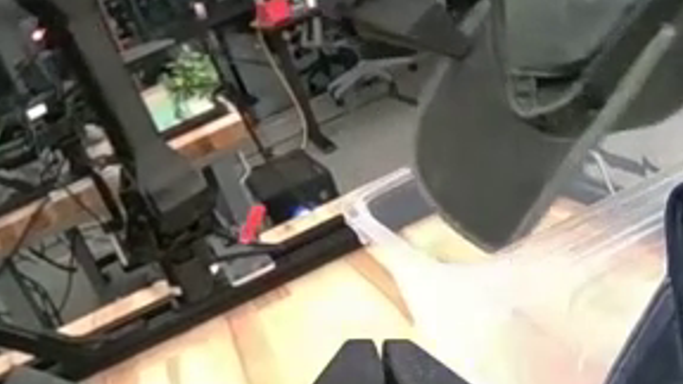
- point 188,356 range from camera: 73.0 cm
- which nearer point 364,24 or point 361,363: Point 361,363
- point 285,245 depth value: 84.8 cm
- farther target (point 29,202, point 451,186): Point 29,202
